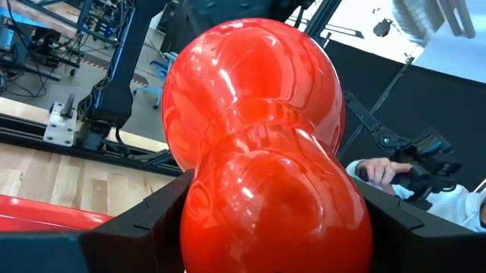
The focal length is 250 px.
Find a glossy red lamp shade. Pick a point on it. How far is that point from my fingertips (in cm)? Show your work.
Where the fingertips would meet: at (267, 181), depth ≈ 11.0 cm
Glossy red lamp shade: at (258, 130), depth ≈ 8.3 cm
Forward = object depth − fingertip depth = 8.3 − 11.0 = -2.7 cm
Right of the fingertips ≈ -0.5 cm
Down from the fingertips ≈ -2.2 cm
Straight-line distance = √(forward² + right² + down²) = √((-2.7)² + (-0.5)² + (-2.2)²) = 3.5 cm
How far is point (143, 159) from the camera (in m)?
0.60
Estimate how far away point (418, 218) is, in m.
0.06
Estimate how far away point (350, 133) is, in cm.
208.6
